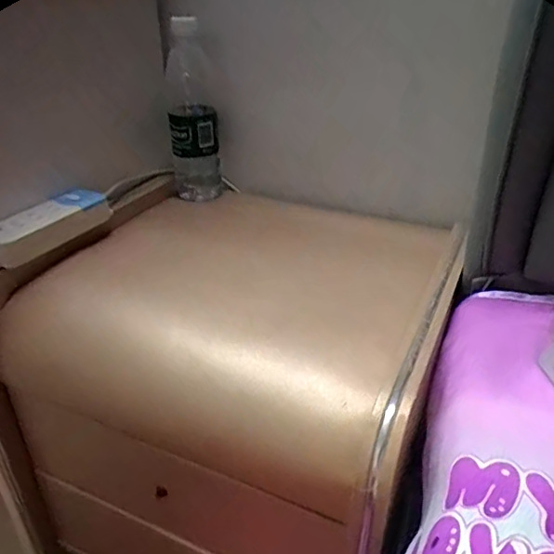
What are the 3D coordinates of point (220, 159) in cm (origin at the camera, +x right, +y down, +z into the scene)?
(-7.5, -15.6, 70.0)

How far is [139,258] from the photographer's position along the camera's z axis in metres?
0.640

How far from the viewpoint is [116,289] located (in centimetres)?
60.5

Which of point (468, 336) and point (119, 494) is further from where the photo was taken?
point (119, 494)

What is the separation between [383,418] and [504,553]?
107 mm

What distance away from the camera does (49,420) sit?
1.808 feet

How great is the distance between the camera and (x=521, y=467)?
12.31 inches

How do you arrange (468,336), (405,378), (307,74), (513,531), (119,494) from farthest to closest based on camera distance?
(307,74)
(119,494)
(468,336)
(405,378)
(513,531)

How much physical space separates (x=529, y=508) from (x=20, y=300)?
0.471m

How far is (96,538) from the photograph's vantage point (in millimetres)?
636

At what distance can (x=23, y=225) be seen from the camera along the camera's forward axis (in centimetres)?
52.1

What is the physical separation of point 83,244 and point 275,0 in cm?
35.4

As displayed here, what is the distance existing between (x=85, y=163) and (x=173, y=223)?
0.150 meters

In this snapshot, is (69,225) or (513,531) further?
(69,225)

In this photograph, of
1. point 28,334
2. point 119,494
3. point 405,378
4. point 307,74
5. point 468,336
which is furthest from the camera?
point 307,74

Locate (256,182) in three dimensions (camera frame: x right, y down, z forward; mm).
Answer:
(-29, -131, 734)

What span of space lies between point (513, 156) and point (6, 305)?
481 millimetres

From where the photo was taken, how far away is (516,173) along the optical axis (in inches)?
16.85

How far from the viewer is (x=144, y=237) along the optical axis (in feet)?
2.141

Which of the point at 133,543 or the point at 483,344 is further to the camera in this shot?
the point at 133,543

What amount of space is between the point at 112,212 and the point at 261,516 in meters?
0.389

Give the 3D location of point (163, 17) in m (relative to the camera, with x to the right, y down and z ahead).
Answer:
(-0.152, -0.346, 0.704)

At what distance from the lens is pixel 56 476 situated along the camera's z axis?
599mm
